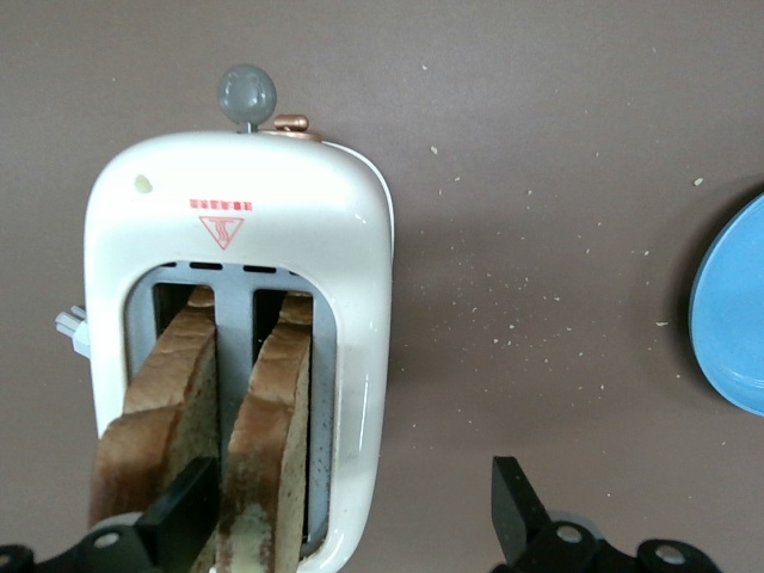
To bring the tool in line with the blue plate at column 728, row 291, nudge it right.
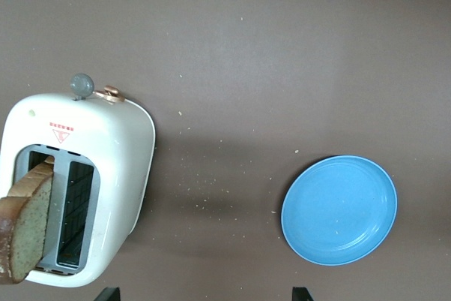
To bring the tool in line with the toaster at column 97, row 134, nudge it left.
